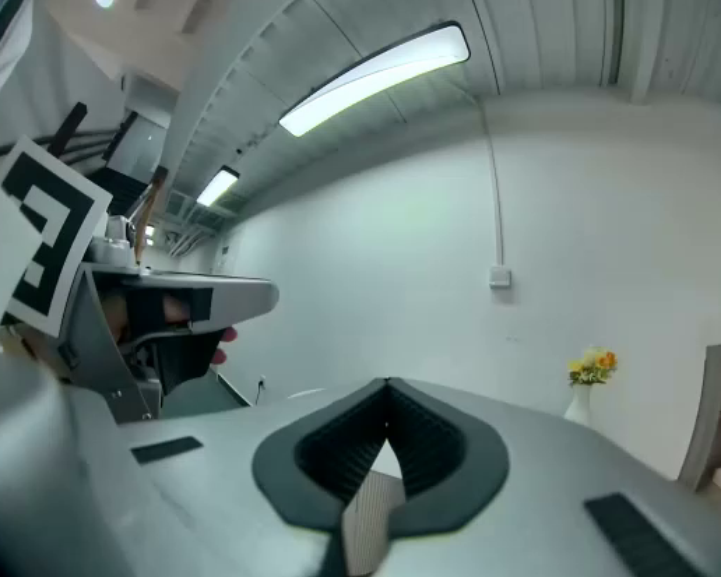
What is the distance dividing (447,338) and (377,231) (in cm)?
75.4

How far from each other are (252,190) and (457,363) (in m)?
3.168

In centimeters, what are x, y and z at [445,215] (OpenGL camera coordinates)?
(44.3, 38.2, -101.3)

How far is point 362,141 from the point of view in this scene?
1589mm

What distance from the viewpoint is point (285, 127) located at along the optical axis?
3.788ft

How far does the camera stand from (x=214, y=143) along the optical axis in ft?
5.635

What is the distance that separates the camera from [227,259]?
2.864 m

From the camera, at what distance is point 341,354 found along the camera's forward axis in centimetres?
125.1

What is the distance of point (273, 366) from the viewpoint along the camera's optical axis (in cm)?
164.3

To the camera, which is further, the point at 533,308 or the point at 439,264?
the point at 439,264

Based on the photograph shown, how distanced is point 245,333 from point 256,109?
81.15 inches

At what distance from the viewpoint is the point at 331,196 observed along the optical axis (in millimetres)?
1643

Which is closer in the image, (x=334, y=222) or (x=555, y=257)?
(x=555, y=257)

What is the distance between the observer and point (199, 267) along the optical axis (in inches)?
157.33

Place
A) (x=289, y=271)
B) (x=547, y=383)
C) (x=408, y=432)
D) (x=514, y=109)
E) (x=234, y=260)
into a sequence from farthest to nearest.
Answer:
(x=234, y=260) > (x=289, y=271) > (x=514, y=109) > (x=547, y=383) > (x=408, y=432)

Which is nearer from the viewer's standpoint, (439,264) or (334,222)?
(439,264)

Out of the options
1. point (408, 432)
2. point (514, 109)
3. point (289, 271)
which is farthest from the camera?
point (289, 271)

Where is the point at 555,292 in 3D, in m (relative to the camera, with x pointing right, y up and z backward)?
(0.779, -0.034, -0.646)

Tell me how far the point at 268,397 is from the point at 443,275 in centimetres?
164.1

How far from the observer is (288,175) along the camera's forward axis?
2.260 meters

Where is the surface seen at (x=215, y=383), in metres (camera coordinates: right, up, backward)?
(-1.702, -1.126, -2.183)

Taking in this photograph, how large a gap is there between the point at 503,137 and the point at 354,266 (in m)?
1.202

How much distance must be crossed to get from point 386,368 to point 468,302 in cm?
52.6
